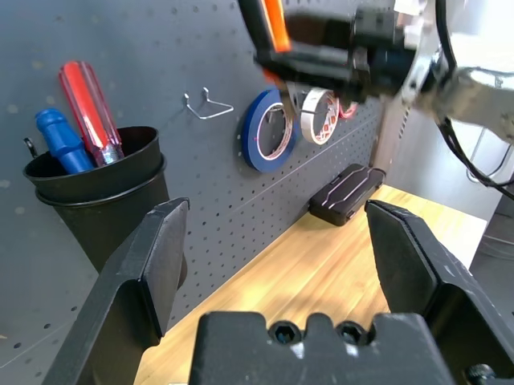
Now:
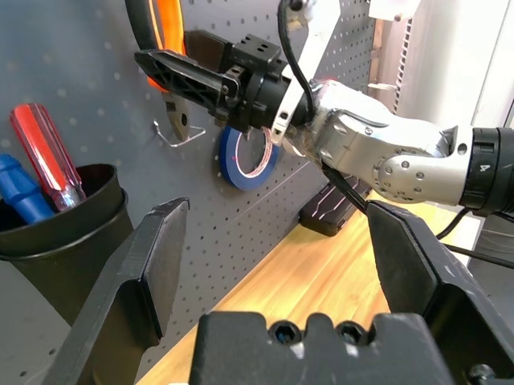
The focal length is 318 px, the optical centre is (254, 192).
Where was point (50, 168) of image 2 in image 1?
[93, 126]
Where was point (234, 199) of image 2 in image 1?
[251, 180]
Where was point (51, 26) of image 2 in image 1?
out of view
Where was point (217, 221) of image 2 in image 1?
[233, 200]
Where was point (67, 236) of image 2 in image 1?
[115, 187]
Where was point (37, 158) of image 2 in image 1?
[82, 115]
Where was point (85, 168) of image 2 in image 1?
[125, 129]
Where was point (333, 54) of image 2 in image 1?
hidden
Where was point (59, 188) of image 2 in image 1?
[101, 145]
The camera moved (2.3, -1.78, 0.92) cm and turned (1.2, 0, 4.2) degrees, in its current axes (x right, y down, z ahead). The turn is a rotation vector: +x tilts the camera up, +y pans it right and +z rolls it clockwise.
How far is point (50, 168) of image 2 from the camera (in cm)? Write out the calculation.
In image 1: (93, 126)
Lens distortion: small
Corrected for the turn = (93, 126) rotated by (-1.2, 0, -4.2) degrees = (89, 145)
Shift in x = 89 − 50 = 39 px
Pixels from centre = 89 − 254 = -165 px
Depth = (focal length × move right − pixels from centre × move ahead) / shift = (318 × 2.3 − (-165) × 0.92) / 39 = (731.4 − (-151.8)) / 39 = 883.2 / 39 = 22.6 cm
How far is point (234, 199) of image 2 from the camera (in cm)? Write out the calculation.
In image 1: (251, 180)
Lens distortion: small
Corrected for the turn = (251, 180) rotated by (-1.2, 0, -4.2) degrees = (250, 187)
Shift in x = 250 − 234 = 16 px
Pixels from centre = 250 − 254 = -4 px
Depth = (focal length × move right − pixels from centre × move ahead) / shift = (318 × 2.3 − (-4) × 0.92) / 16 = (731.4 − (-3.68)) / 16 = 735.08 / 16 = 45.9 cm
